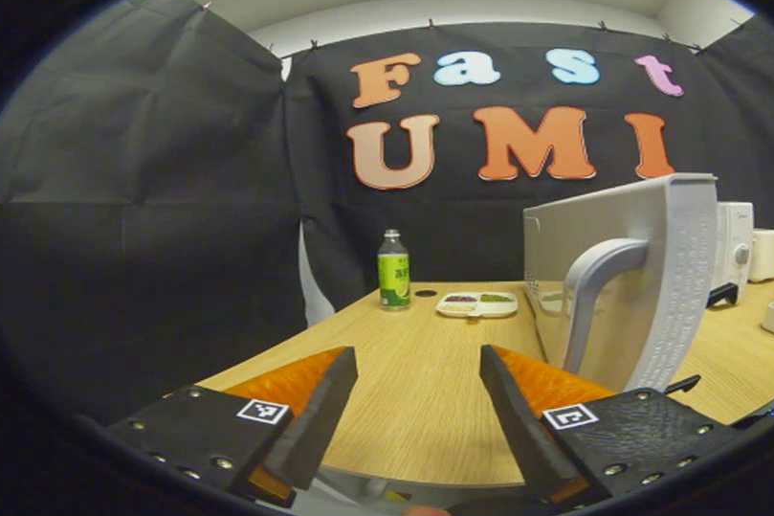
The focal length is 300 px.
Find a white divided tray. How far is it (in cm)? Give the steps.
Location: (456, 308)
Edge pixels: (437, 304), (518, 304)
Size in the image = 518 - 437 = 81 px
Physical size ≈ 17.4 cm
Depth = focal length * physical size / size in the image = 300 * 17.4 / 81 = 64.4 cm
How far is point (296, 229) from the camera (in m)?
1.06
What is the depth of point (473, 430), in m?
0.22
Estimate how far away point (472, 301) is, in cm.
65.3
